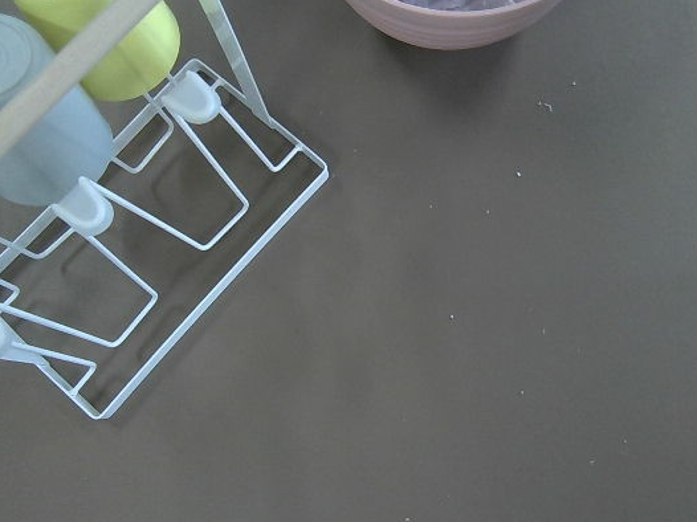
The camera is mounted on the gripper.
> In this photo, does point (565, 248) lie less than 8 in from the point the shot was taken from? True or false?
False
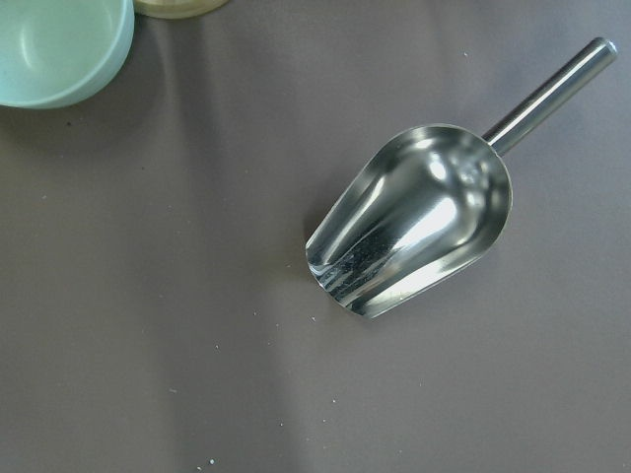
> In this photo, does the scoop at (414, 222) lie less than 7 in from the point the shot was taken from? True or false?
False
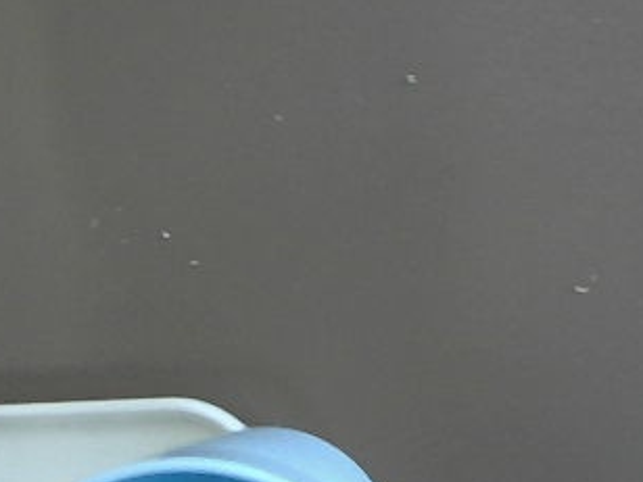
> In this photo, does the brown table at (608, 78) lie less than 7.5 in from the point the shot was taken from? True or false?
False
